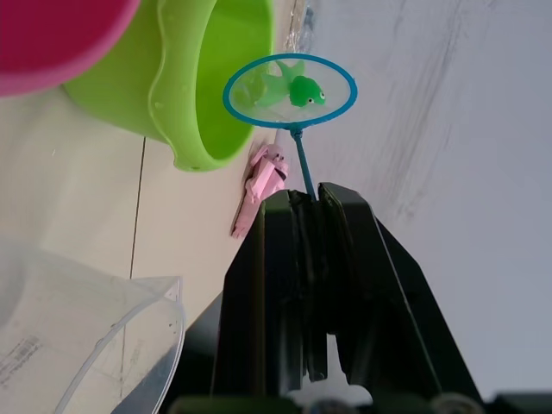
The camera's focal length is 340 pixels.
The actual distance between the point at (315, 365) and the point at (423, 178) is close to 0.539 m.
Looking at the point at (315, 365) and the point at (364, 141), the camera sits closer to the point at (315, 365).
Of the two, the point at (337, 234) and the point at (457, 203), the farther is the point at (457, 203).
